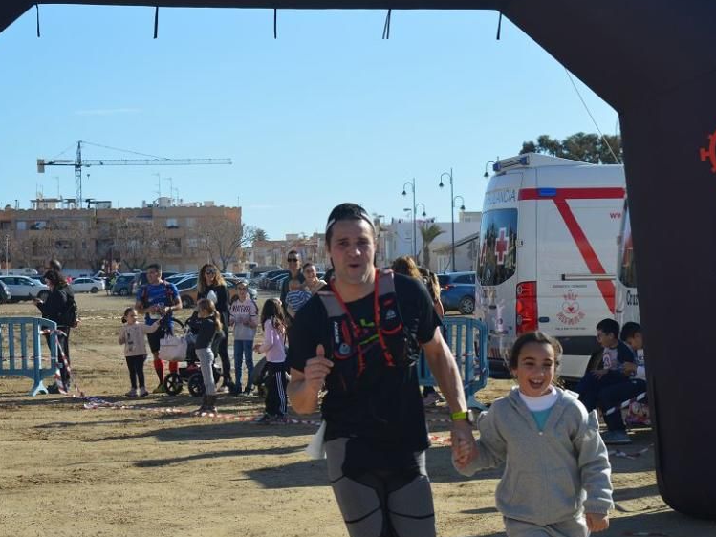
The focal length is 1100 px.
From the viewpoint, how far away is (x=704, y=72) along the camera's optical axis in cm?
694

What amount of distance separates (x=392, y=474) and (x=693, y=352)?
10.7 ft

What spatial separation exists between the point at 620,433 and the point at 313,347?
7167 millimetres

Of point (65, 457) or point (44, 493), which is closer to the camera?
point (44, 493)

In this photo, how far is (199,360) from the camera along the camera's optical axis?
14.3 meters

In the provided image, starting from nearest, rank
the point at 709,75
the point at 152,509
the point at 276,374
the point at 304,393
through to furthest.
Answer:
the point at 304,393 < the point at 709,75 < the point at 152,509 < the point at 276,374

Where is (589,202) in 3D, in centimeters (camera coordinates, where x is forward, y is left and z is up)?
(1488, -313, 90)

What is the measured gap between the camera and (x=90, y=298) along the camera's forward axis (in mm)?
65533

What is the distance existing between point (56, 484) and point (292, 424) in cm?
402

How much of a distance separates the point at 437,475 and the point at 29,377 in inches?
371

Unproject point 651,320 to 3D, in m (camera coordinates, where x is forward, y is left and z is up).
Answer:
(7.33, -1.96, -0.35)

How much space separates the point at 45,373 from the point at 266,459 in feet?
24.2

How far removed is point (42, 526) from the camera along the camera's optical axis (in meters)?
7.73

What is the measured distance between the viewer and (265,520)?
7866mm

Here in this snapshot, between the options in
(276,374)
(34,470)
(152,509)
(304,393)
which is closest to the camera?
(304,393)

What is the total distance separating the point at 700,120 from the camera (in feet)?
23.0

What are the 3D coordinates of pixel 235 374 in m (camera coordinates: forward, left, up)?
(16.04, 1.79, -1.54)

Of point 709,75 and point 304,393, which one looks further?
point 709,75

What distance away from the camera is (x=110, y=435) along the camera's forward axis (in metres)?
12.3

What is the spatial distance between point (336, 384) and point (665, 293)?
3395 mm

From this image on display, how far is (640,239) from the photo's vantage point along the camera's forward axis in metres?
7.40

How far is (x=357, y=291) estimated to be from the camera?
182 inches

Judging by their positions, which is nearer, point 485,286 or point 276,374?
point 276,374
